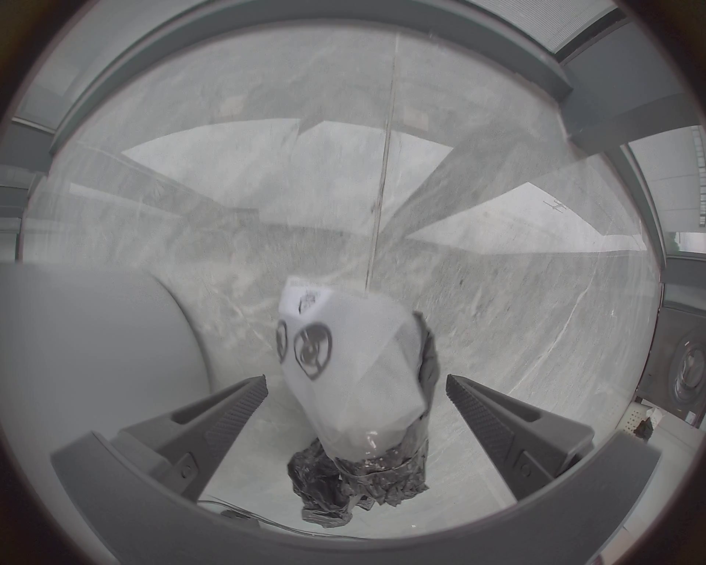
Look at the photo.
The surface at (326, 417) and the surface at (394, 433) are 1 in apart.
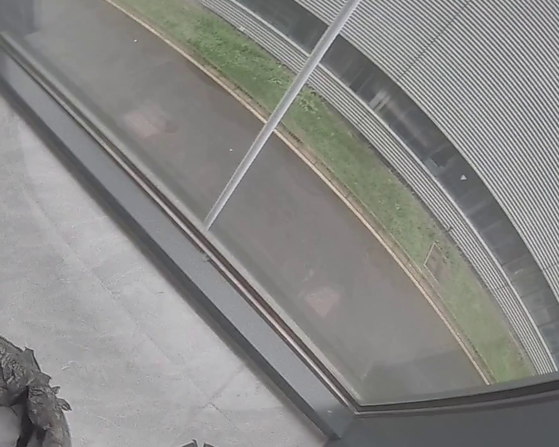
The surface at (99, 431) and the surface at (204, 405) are 8 in apart.
